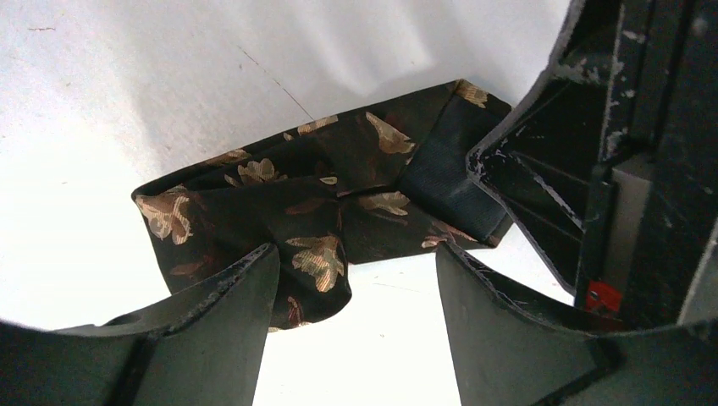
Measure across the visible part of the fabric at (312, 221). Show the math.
Physical size ≈ 13.6 cm
Edges: (164, 276), (463, 167)
Size in the image = √((463 − 164)² + (276 − 167)²) = 318 px
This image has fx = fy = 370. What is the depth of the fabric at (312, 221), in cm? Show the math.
Depth = focal length × physical size / size in the image = 370 × 13.6 / 318 = 15.8 cm
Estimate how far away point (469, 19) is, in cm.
15.2
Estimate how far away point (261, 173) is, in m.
0.176
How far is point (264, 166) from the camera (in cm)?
17.5
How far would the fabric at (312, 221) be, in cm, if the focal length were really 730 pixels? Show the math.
Depth = focal length × physical size / size in the image = 730 × 13.6 / 318 = 31.2 cm
